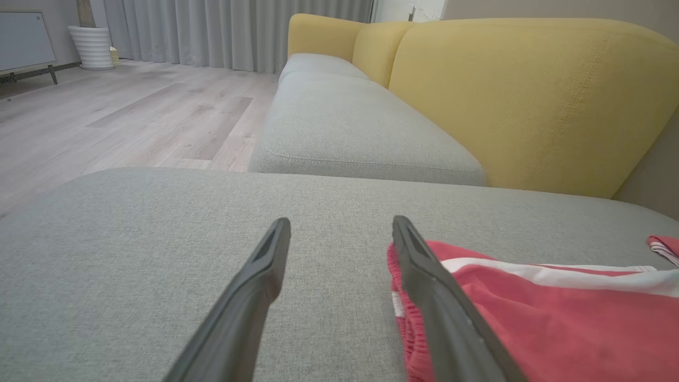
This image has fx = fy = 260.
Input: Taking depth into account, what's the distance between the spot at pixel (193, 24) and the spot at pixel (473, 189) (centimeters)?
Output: Around 377.7 centimeters
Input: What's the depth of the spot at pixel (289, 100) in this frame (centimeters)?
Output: Around 82.6 centimeters
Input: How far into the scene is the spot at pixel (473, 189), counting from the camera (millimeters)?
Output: Around 421 millimeters
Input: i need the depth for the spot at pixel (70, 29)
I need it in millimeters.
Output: Around 2198 millimeters
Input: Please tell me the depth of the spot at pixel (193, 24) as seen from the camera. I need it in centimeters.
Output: Around 294.7 centimeters
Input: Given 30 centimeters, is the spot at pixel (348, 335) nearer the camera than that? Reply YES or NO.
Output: YES
